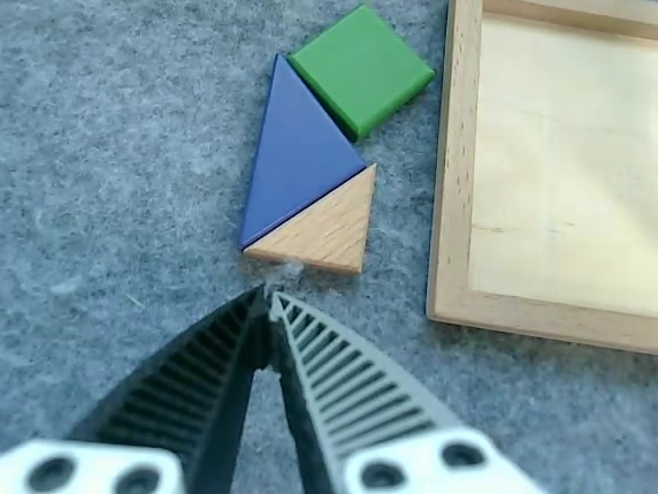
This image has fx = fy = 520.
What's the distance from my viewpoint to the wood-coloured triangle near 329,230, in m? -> 0.146 m
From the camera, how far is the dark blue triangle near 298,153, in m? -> 0.152 m
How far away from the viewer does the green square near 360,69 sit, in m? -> 0.160 m
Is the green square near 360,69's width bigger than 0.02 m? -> yes
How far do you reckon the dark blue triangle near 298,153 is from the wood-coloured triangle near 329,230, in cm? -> 2.4 cm
